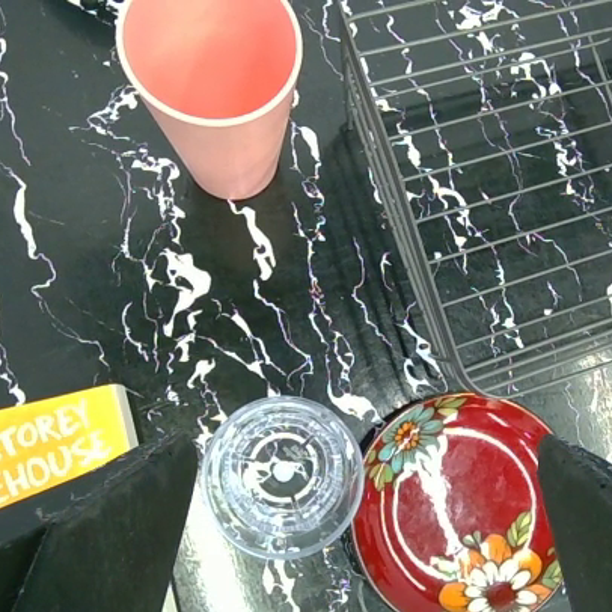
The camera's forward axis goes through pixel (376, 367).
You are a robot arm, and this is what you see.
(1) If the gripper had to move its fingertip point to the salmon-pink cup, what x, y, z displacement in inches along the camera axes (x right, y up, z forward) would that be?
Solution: -3.8, 7.8, 7.8
